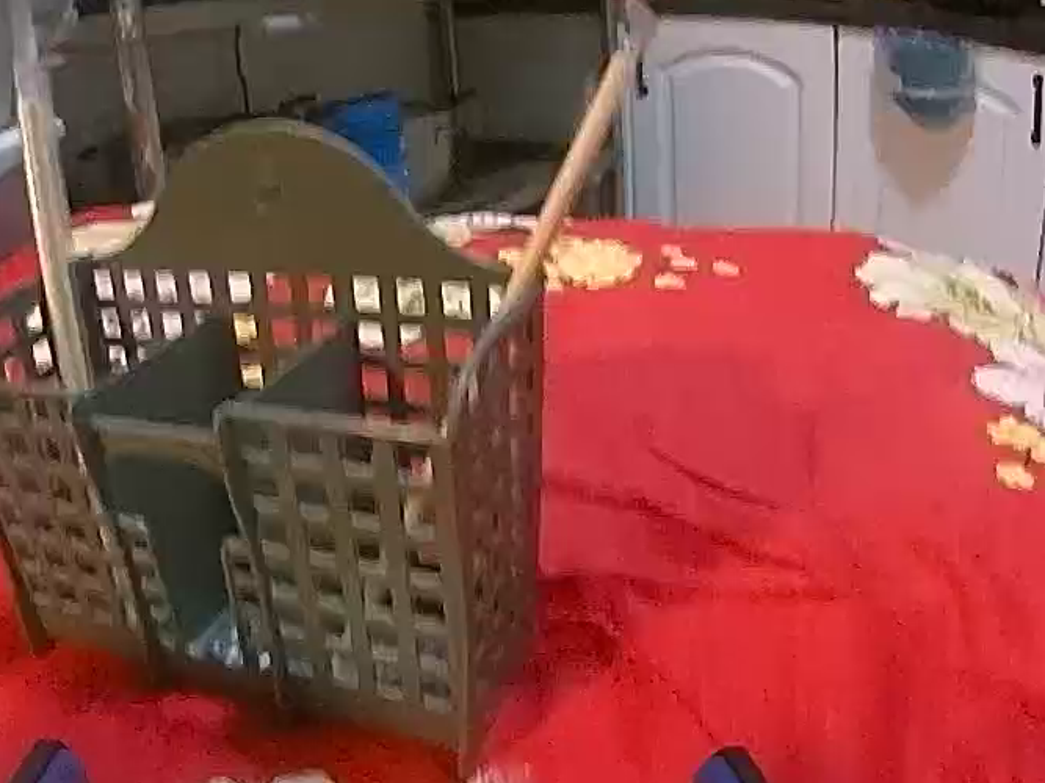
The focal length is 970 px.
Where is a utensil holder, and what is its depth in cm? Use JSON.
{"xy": [289, 486], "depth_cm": 24.0}
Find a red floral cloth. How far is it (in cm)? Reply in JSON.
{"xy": [846, 522], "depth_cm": 32.8}
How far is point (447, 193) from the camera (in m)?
1.448
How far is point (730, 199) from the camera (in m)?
1.705
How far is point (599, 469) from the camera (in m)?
0.380
